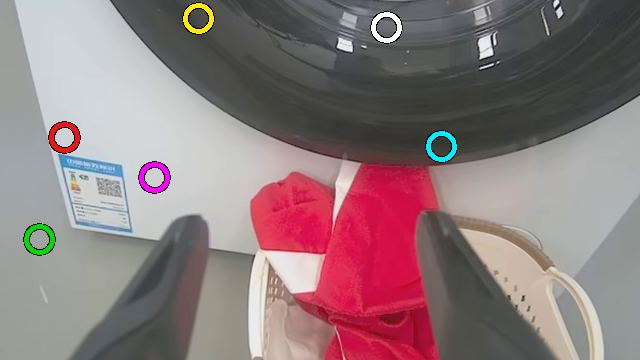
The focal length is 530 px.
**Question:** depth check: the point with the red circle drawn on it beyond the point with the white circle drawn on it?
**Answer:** yes

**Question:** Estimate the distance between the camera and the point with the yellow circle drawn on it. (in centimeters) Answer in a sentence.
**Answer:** The point with the yellow circle drawn on it sits about 39.9 cm away.

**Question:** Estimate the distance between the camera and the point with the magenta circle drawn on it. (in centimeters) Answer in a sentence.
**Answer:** It's 56.4 cm away.

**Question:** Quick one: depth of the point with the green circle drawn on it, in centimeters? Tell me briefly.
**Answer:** Somewhere near 64.9 cm.

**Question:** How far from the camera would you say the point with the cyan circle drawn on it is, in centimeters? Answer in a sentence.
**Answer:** I'd say 44.5 cm.

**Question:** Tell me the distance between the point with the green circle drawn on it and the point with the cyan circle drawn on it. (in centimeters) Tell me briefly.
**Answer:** approx 50.9 cm

